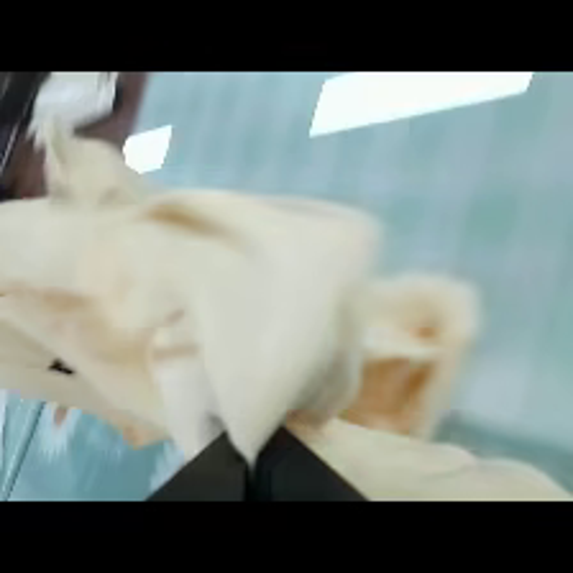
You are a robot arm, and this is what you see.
depth reading for the spot at x=60, y=477 (centimeters): 77
camera depth of the spot at x=525, y=226 (centimeters): 40
true distance the spot at x=482, y=241 to the spot at x=377, y=164 (centimeters): 13
camera depth of the spot at x=446, y=234 (centimeters): 45
the spot at x=377, y=164/the spot at x=482, y=241 farther from lens: spot at x=377, y=164
camera-to-spot at x=528, y=244 distance (centimeters): 40
depth at the spot at x=477, y=382 (centimeters): 41
